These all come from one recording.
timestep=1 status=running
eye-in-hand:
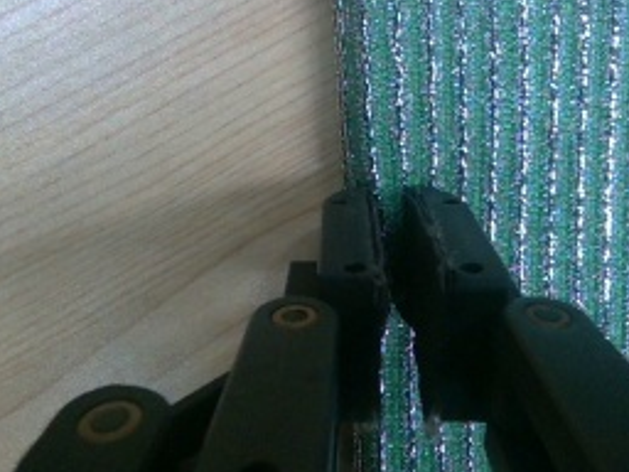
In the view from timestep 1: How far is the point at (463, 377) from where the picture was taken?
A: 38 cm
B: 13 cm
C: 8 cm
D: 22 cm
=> C
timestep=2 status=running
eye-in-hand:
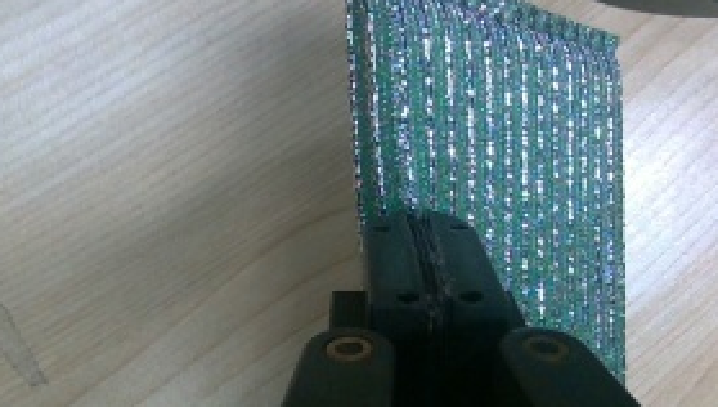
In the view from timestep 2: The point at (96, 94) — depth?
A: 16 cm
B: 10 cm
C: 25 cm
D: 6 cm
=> A
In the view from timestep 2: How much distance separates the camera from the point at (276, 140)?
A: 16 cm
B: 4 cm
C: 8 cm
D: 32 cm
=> A
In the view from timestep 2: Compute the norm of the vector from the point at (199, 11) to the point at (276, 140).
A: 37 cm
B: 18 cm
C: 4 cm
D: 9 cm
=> C
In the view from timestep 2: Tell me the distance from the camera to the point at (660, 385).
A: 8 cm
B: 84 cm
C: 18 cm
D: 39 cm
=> C
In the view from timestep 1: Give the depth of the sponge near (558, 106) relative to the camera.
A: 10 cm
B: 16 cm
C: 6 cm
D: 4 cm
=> A
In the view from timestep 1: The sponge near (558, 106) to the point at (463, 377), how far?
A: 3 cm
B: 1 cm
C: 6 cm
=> C
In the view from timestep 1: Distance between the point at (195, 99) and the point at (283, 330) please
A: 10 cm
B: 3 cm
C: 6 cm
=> C
